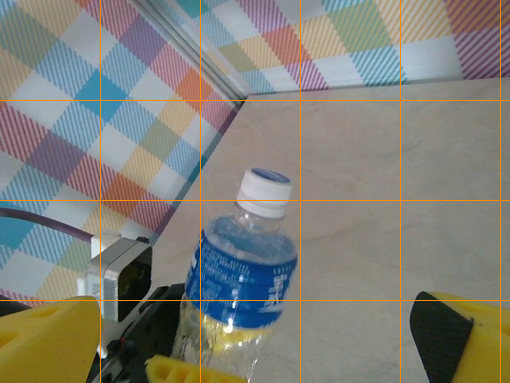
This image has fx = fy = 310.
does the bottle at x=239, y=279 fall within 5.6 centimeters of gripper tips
no
